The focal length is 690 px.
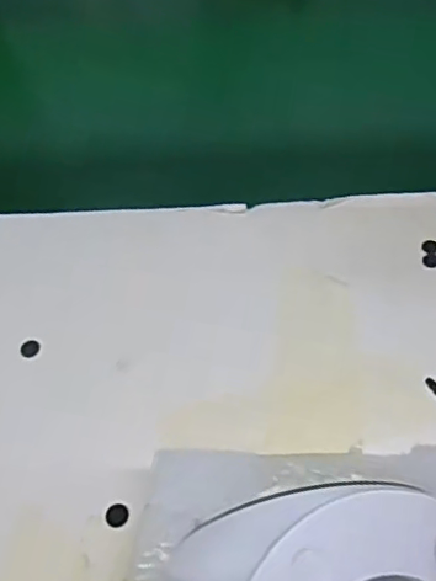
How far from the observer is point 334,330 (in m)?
0.370

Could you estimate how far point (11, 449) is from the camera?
14.32 inches

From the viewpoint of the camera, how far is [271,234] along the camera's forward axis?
0.410m

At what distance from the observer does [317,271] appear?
392mm

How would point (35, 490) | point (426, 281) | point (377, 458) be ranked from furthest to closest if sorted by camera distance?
point (426, 281)
point (35, 490)
point (377, 458)

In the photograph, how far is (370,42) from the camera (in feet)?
3.899

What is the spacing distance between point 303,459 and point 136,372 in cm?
11.8

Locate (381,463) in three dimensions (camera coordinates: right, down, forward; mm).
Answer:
(67, 70, 287)

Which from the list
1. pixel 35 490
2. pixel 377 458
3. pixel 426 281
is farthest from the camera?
pixel 426 281

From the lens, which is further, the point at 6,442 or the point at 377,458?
the point at 6,442

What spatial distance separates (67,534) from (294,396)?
0.122 m

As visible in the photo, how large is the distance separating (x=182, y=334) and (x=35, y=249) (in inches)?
4.26

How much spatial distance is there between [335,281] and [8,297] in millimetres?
188

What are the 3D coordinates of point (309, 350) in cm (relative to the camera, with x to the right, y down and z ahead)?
(4.9, 3.1, 36.6)

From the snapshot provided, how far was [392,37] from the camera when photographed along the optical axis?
1164 mm

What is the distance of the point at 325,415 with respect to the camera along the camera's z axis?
343mm

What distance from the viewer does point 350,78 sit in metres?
1.240

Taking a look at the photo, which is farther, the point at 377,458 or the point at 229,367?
the point at 229,367

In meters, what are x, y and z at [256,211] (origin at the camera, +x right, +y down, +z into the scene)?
(0.024, -0.049, 0.422)

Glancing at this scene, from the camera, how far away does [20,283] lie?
411 millimetres

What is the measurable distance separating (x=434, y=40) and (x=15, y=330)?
985mm

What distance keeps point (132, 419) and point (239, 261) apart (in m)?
0.108
